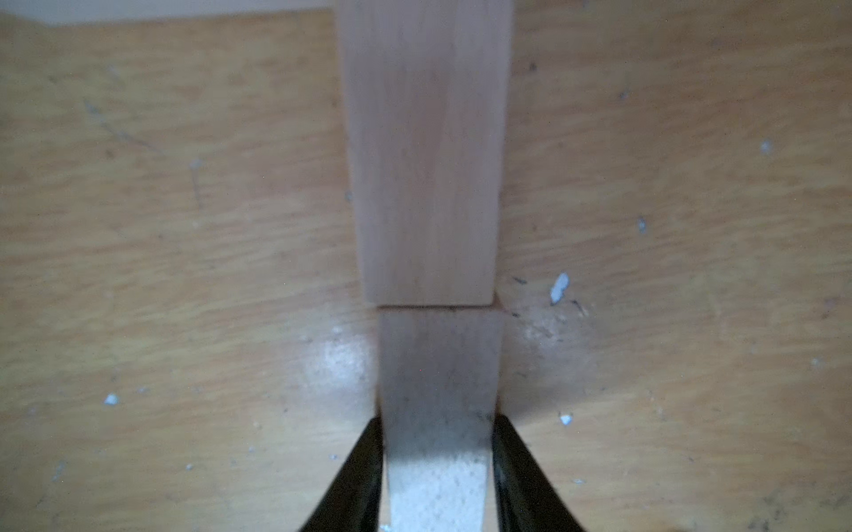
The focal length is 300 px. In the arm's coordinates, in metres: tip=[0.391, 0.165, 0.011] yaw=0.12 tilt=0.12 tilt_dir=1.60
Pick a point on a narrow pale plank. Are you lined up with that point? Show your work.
Narrow pale plank: at (421, 414)
Where the gripper would land: (432, 433)
Gap right in the picture ≈ -0.004 m
Gap up in the picture ≈ 0.013 m
Picture right, in the arm's axes = (cos(yaw), sin(yaw)) = (cos(0.12), sin(0.12)) = (0.993, 0.120)
Picture up, in the arm's axes = (-sin(yaw), cos(yaw)) = (-0.120, 0.993)
Move = gap right * picture right + gap up * picture up = -0.004 * (0.993, 0.120) + 0.013 * (-0.120, 0.993) = (-0.006, 0.012) m
Target = tip + move = (0.391, 0.165) + (-0.006, 0.012) = (0.385, 0.177) m
Distance to move = sqrt((-0.006)^2 + 0.012^2) = 0.013 m
Lined up (within 0.02 m)? 0.013 < 0.02, so yes
